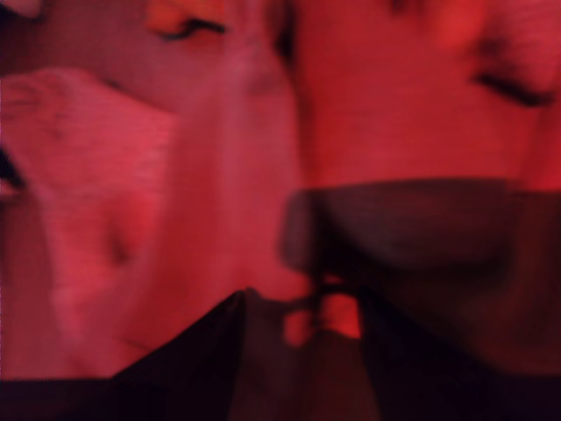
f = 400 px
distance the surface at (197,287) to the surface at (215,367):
67 millimeters.
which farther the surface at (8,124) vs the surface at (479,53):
The surface at (8,124).
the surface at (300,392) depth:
127 millimeters.
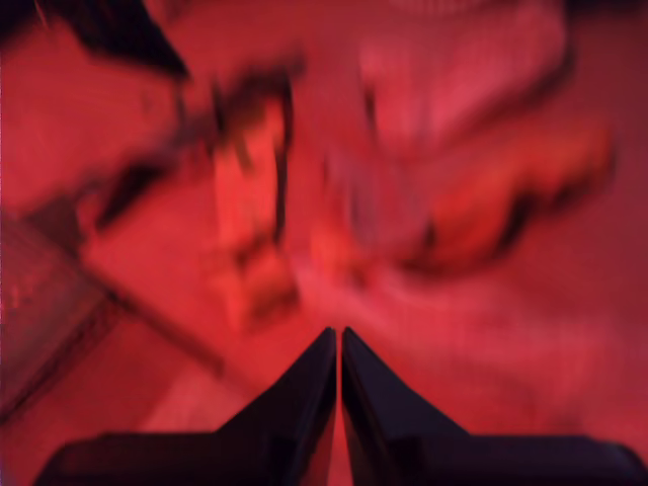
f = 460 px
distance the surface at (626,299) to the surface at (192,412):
289 millimeters.
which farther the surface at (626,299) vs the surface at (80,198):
The surface at (80,198).
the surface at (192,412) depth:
323 millimeters.
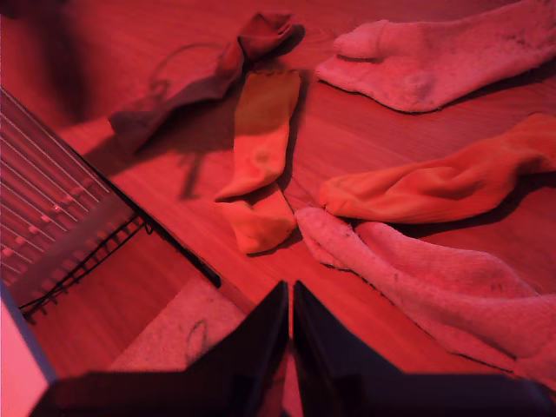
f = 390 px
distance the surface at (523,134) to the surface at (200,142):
292 millimeters.
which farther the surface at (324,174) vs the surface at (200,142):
The surface at (200,142).
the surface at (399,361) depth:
249 millimeters.
